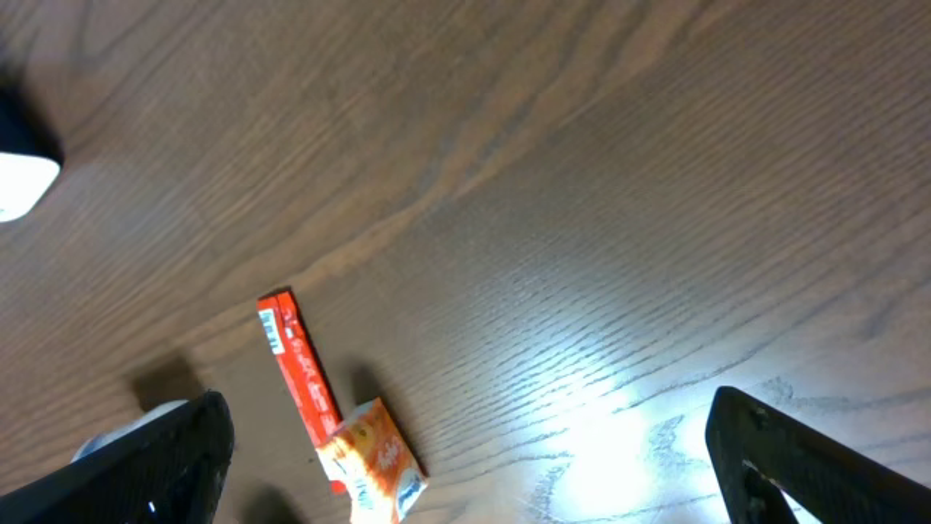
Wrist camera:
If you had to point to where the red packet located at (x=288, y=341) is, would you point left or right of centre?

Left.

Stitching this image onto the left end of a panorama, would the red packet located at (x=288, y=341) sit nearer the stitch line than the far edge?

No.

